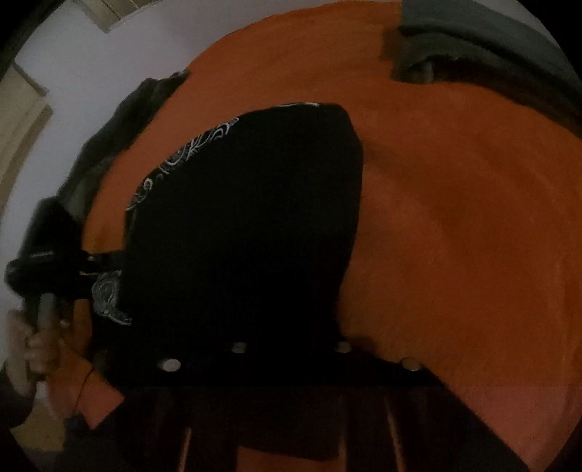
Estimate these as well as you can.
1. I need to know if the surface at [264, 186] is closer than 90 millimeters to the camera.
no
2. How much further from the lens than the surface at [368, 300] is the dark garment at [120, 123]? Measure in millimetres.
281 millimeters
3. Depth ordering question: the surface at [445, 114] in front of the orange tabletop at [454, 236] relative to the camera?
no
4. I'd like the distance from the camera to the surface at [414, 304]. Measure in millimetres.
112 millimeters
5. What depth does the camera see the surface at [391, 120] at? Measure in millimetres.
165 millimeters
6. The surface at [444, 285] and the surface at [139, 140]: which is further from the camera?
the surface at [139, 140]
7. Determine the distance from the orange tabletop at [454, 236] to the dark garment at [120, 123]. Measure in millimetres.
714 millimeters
